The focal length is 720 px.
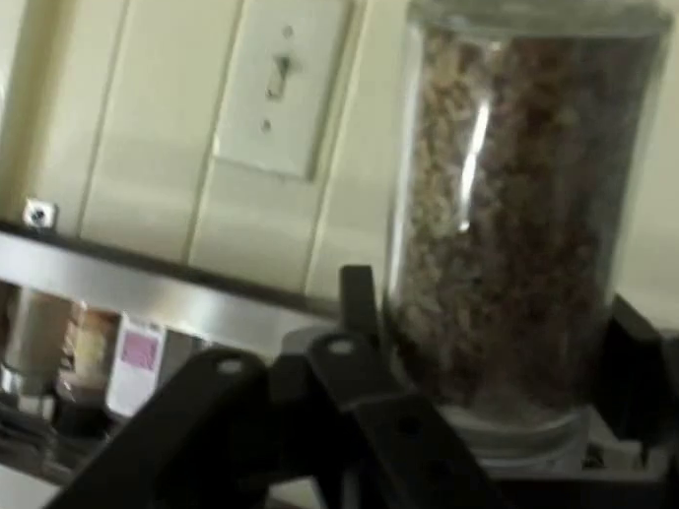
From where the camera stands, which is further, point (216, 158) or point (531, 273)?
point (216, 158)

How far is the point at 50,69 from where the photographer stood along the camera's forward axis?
510 millimetres

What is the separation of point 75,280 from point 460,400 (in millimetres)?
313

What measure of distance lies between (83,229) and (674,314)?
0.378 metres

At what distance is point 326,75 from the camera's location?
1.471 feet

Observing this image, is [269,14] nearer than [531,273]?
No

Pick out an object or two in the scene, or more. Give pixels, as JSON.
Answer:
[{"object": "small clear glass spice jar", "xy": [525, 202]}]

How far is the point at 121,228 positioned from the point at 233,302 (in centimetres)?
16.0

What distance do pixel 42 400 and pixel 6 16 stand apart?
269mm

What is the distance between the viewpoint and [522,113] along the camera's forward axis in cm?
11.2

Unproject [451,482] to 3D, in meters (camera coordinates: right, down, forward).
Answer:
(0.013, 0.027, 0.087)

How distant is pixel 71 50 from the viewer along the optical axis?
0.505 meters

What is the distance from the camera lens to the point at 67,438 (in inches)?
18.75

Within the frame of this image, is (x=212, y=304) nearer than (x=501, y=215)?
No

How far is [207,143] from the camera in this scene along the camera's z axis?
1.554ft

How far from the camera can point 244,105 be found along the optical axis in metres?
0.464

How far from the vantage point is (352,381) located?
11.5 centimetres

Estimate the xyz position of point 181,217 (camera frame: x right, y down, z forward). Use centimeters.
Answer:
(-10.5, -2.5, 47.9)
